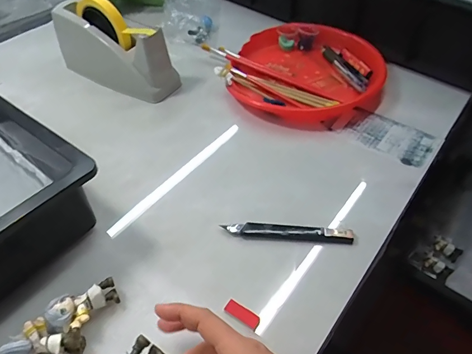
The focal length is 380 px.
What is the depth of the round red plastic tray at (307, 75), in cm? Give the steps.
Edge pixels: (227, 85), (384, 85)
Physical span: about 25.1 cm
Span in the image = 384 - 227 = 157 px
Distance = focal length * physical span / span in the image = 380 * 25.1 / 157 = 60.8 cm
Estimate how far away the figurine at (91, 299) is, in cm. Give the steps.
Edge pixels: (45, 320), (117, 291)
Physical span: about 7.2 cm
Span in the image = sqrt((117 - 45)^2 + (320 - 291)^2) = 78 px
Distance = focal length * physical span / span in the image = 380 * 7.2 / 78 = 35.1 cm
